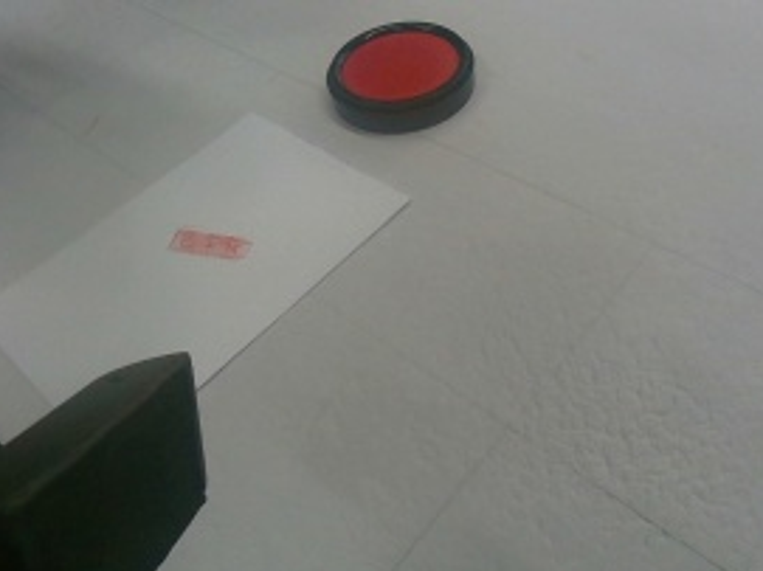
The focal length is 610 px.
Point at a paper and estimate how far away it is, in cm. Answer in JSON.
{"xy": [187, 271], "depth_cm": 24.3}
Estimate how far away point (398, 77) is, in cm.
28.0
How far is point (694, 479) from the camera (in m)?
0.178
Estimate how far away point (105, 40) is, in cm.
34.7
